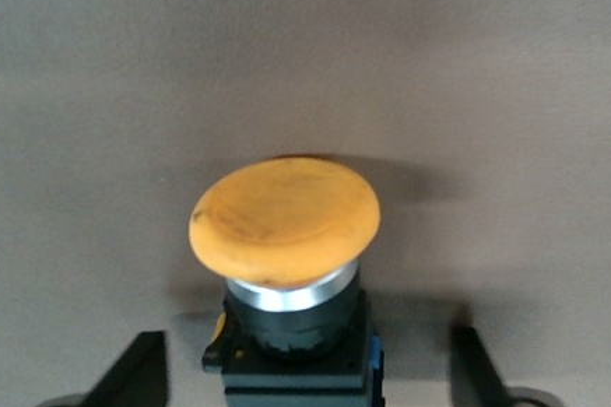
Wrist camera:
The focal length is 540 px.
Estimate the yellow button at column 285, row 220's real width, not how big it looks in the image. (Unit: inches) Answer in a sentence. Side to side, the width of the yellow button at column 285, row 220 is about 1.5in.
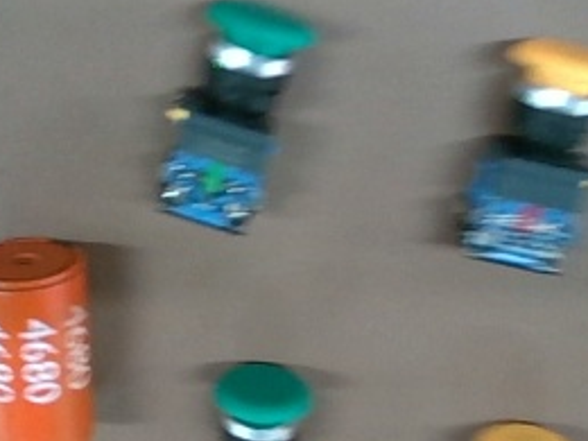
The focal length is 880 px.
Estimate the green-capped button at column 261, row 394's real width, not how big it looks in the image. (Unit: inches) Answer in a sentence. Side to side, the width of the green-capped button at column 261, row 394 is about 1.5in.
